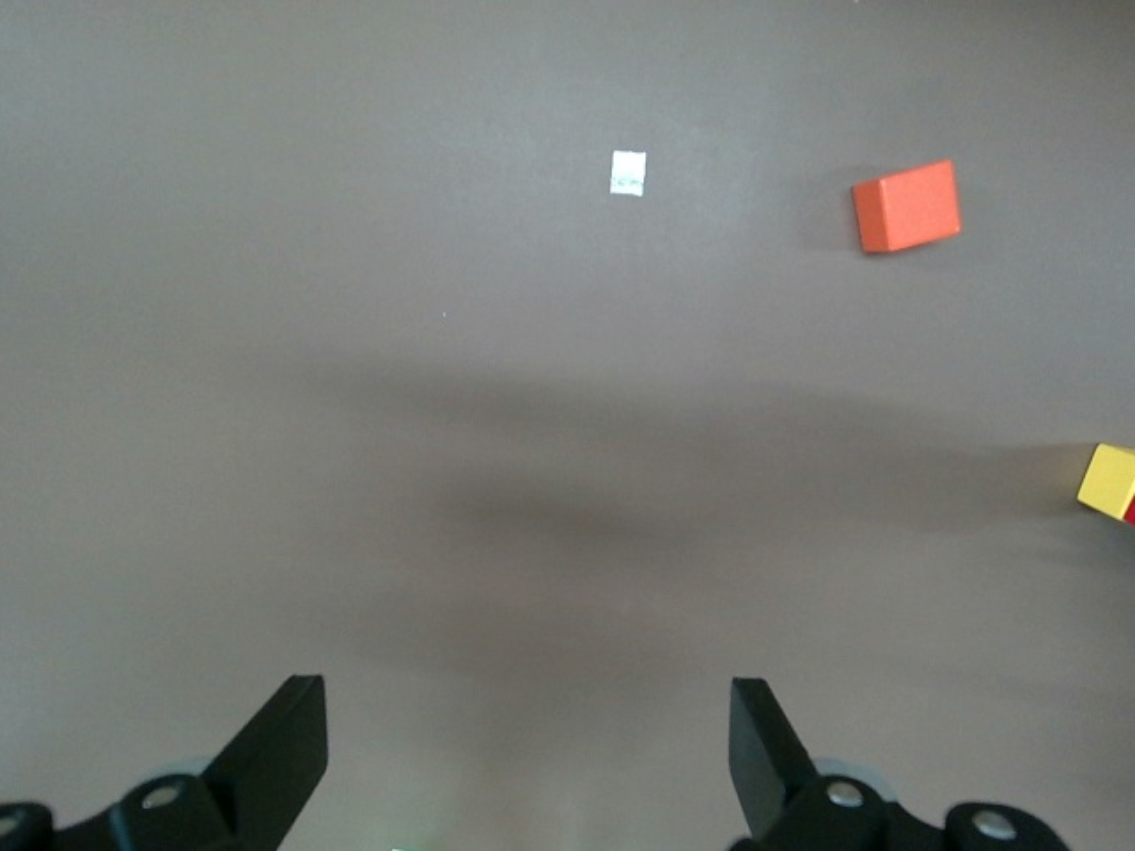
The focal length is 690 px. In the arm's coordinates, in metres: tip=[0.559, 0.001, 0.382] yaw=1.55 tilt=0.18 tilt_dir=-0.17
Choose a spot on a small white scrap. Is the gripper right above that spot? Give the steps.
Small white scrap: pixel (628, 163)
Going straight down, the gripper lands at: (572, 380)
Gap right in the image ~ 0.044 m
Gap up in the image ~ 0.159 m
Image right, in the arm's axes = (cos(yaw), sin(yaw)) = (cos(1.55), sin(1.55)) = (0.021, 1.000)
Image up, in the arm's axes = (-sin(yaw), cos(yaw)) = (-1.000, 0.021)
Move = gap right * image right + gap up * image up = 0.044 * (0.021, 1.000) + 0.159 * (-1.000, 0.021) = (-0.158, 0.047) m
Target = tip + move = (0.559, 0.001) + (-0.158, 0.047) = (0.401, 0.048) m
Length of the move = sqrt((-0.158)**2 + 0.047**2) = 0.165 m
Lined up (within 0.02 m)? 0.165 >= 0.02, so no
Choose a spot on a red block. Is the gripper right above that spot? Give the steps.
Red block: pixel (908, 208)
Going straight down, the gripper lands at: (572, 380)
Gap right in the image ~ 0.228 m
Gap up in the image ~ 0.123 m
Image right, in the arm's axes = (cos(yaw), sin(yaw)) = (cos(1.55), sin(1.55)) = (0.021, 1.000)
Image up, in the arm's axes = (-sin(yaw), cos(yaw)) = (-1.000, 0.021)
Move = gap right * image right + gap up * image up = 0.228 * (0.021, 1.000) + 0.123 * (-1.000, 0.021) = (-0.118, 0.231) m
Target = tip + move = (0.559, 0.001) + (-0.118, 0.231) = (0.441, 0.232) m
Length of the move = sqrt((-0.118)**2 + 0.231**2) = 0.259 m
Lined up (within 0.02 m)? 0.259 >= 0.02, so no
